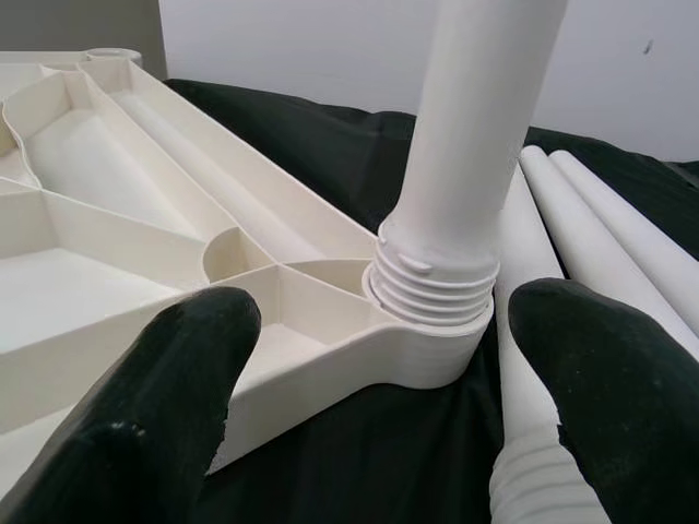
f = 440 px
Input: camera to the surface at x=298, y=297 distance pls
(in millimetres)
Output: 181mm.
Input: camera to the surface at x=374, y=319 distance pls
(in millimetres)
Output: 163mm.
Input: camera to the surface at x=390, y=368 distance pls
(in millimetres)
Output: 167mm.
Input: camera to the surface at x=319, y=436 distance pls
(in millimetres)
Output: 152mm.
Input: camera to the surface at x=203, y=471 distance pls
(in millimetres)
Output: 72mm.
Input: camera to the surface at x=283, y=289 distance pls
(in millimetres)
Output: 183mm.
